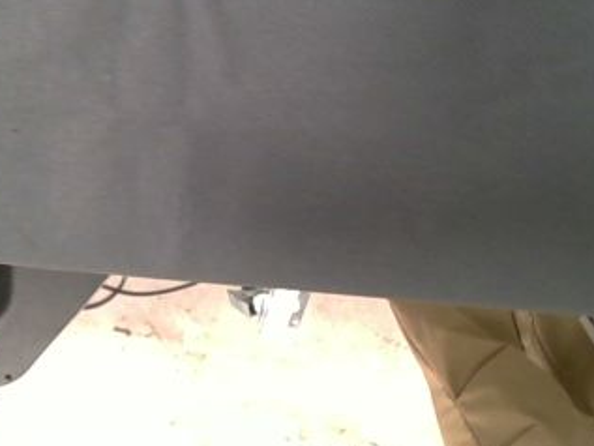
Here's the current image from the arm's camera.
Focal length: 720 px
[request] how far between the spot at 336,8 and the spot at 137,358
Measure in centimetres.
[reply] approx. 123 centimetres
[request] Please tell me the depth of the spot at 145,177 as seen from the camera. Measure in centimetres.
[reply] approx. 19 centimetres
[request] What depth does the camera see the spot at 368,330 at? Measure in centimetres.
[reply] approx. 133 centimetres
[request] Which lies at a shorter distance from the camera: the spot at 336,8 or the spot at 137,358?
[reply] the spot at 336,8
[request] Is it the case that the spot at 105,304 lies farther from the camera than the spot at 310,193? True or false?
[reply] true
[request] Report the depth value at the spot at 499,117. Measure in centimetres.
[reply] approx. 19 centimetres
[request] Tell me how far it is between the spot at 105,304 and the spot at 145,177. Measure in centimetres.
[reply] approx. 110 centimetres
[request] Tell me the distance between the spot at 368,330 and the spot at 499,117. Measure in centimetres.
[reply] approx. 116 centimetres
